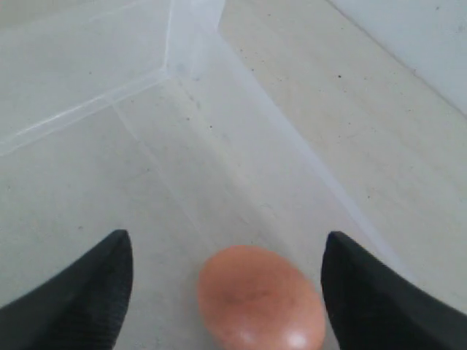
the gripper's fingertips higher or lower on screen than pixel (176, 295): higher
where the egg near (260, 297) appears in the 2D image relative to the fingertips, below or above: below
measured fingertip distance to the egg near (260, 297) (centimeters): 2.6
